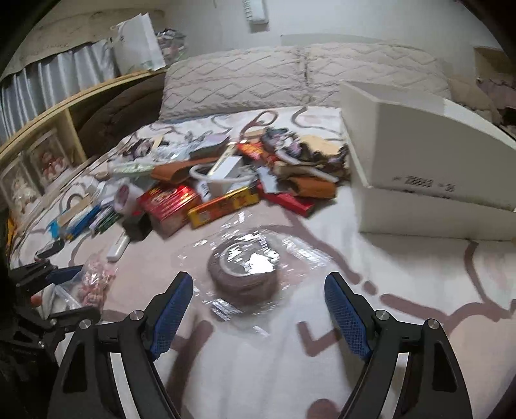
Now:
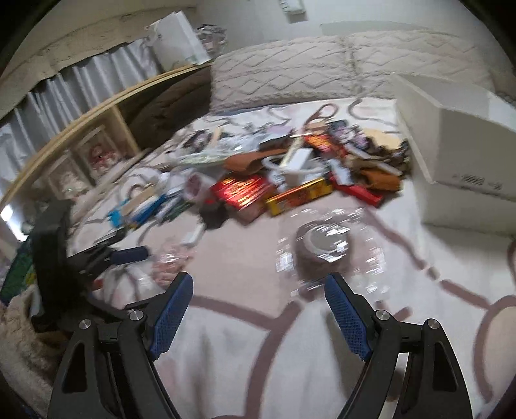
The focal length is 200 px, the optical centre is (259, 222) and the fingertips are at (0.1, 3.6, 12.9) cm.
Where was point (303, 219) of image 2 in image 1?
[222, 230]
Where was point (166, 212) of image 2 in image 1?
[98, 223]
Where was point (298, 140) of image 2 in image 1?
[230, 148]
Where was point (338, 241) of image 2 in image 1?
[256, 255]
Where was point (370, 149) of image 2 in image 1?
[304, 155]
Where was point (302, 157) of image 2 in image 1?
[230, 165]
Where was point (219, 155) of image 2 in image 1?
[151, 164]
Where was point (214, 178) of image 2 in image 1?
[142, 188]
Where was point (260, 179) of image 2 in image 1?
[184, 188]
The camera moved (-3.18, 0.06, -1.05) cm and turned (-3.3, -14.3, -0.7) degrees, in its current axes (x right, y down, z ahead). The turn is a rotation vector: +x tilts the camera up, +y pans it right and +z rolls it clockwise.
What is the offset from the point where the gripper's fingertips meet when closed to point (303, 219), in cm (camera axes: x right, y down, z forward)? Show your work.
In image 1: (222, 230)
Lens distortion: small
With the camera's turn undone = (222, 230) rotated by (3.3, 14.3, 0.7) degrees = (272, 218)
Parallax in x = 272 - 303 = -31 px
Pixels from centre = 272 - 259 = 13 px
Depth = (focal length · move right - pixels from centre · move ahead) / parallax = (200 · (-3.18) - 13 · (-1.05)) / (-31) = (-636 - (-13.65)) / (-31) = -622.35 / (-31) = 20.1 cm
Right of the camera = (x - centre x) · depth / focal length = (303 - 259) · 20.1 / 200 = 4.4 cm
Down from the camera = (y - centre y) · depth / focal length = (219 - 222) · 20.1 / 200 = -0.3 cm
Offset = (right, down, depth) - fingertips = (4.4, -0.3, 20.1) - (0.1, 3.6, 12.9) = (4.3, -3.9, 7.2) cm
Would the fingertips close on that exact spot? no
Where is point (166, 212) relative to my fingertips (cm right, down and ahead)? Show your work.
In image 1: (98, 223)
Lens distortion: too large to triangulate
Depth by eye ≈ 29.3 cm
Right of the camera ≈ -14.8 cm
Down from the camera ≈ -1.6 cm
Offset = (right, down, depth) - fingertips = (-14.8, -1.6, 29.3) - (0.1, 3.6, 12.9) = (-14.9, -5.2, 16.4) cm
Would the fingertips close on that exact spot? no
